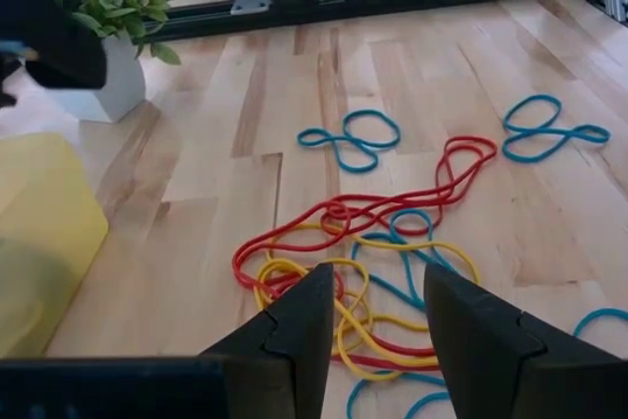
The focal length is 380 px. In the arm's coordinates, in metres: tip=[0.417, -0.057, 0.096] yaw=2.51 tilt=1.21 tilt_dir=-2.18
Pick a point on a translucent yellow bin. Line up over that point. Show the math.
Translucent yellow bin: at (37, 220)
Where the gripper would land: (382, 402)
Gap right in the image ≈ -0.172 m
Gap up in the image ≈ 0.075 m
Image right, in the arm's axes = (cos(yaw), sin(yaw)) = (cos(2.51), sin(2.51)) = (-0.807, 0.590)
Image up, in the arm's axes = (-sin(yaw), cos(yaw)) = (-0.590, -0.807)
Move = gap right · image right + gap up · image up = -0.172 · (-0.807, 0.590) + 0.075 · (-0.590, -0.807) = (0.095, -0.162) m
Target = tip + move = (0.417, -0.057) + (0.095, -0.162) = (0.512, -0.219) m
Distance to move = √(0.095² + (-0.162)²) = 0.188 m
Lined up already (within 0.02 m)? 0.188 ≥ 0.02, so no
